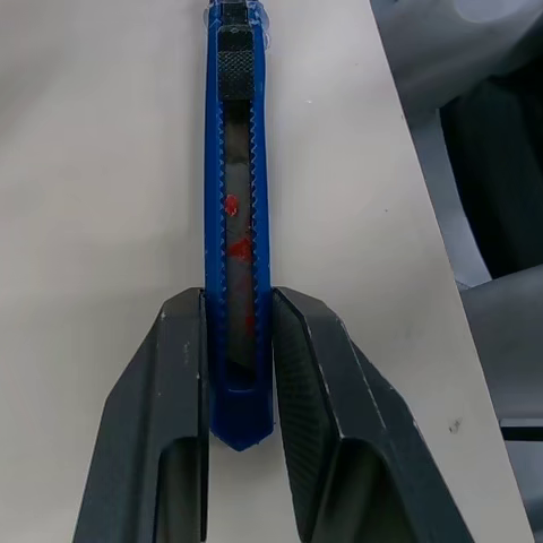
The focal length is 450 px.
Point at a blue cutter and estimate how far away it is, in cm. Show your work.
Position in the image: (238, 226)
Edge pixels: (205, 225), (268, 225)
Span in the image = 268 − 205 = 63 px
Physical span ≈ 1.5 cm
Depth = focal length × physical span / span in the image = 450 × 1.5 / 63 = 10.7 cm
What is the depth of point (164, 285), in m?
0.107
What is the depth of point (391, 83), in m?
0.128
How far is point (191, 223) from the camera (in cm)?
11.2
